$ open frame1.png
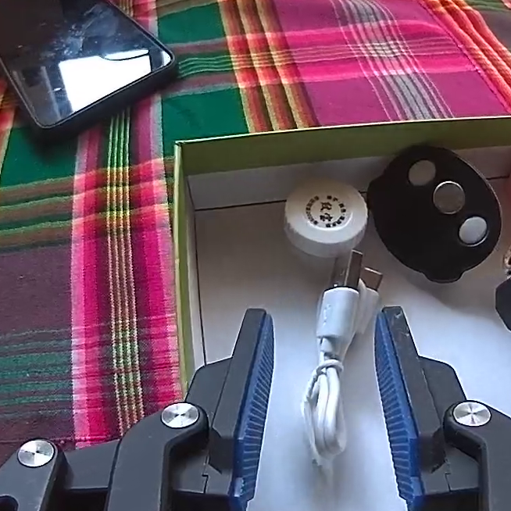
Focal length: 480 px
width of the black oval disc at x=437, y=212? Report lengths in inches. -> 1.8 inches.
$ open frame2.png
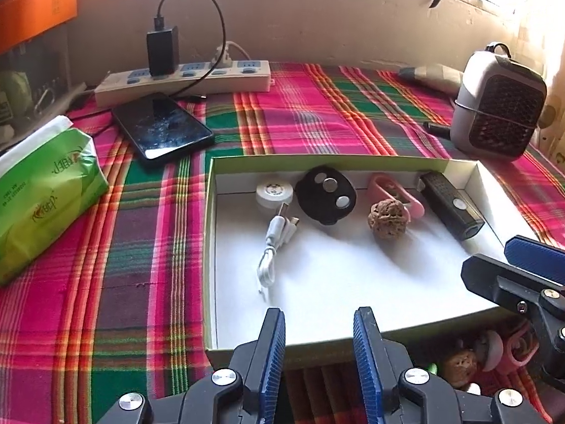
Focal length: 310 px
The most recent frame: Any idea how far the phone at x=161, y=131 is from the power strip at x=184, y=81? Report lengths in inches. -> 4.7 inches.
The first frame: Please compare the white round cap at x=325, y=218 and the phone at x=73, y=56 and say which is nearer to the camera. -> The white round cap.
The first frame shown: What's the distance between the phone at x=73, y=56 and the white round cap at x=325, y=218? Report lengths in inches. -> 6.3 inches.
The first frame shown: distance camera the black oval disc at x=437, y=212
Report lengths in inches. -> 6.2 inches.
